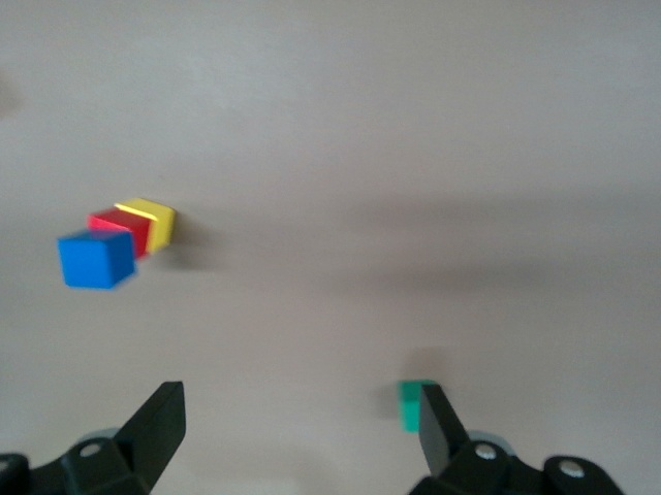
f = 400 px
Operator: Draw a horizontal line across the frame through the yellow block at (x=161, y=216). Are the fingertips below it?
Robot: Yes.
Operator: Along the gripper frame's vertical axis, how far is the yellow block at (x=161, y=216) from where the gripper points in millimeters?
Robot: 62 mm up.
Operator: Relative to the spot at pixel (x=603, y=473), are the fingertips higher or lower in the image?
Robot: In the image, the fingertips appear higher than the spot at pixel (x=603, y=473).
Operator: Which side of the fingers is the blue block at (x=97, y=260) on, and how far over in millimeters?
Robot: Maybe 216 mm left.
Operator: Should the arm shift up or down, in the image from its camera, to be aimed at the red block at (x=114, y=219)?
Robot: Up in the wrist-cam view.
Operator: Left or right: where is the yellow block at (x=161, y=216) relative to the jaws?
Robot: Hmm, left.
